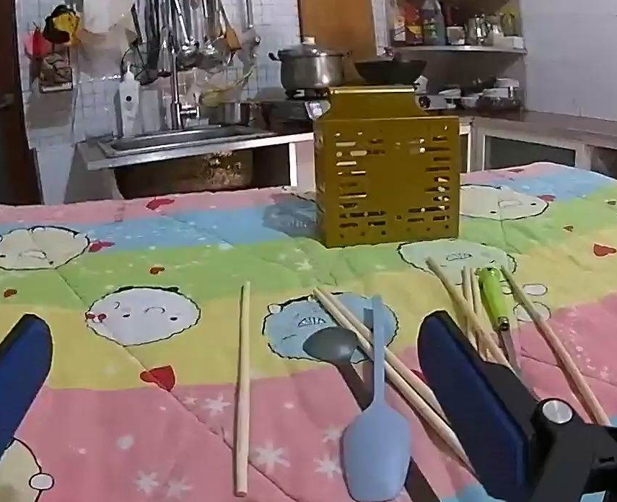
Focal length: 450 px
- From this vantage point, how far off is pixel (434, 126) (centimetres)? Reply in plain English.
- Depth: 43.9 cm.
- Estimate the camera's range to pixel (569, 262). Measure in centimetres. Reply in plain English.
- It's roughly 38.3 cm from the lens.
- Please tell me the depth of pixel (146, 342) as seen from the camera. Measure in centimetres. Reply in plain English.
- It's roughly 29.4 cm from the lens.
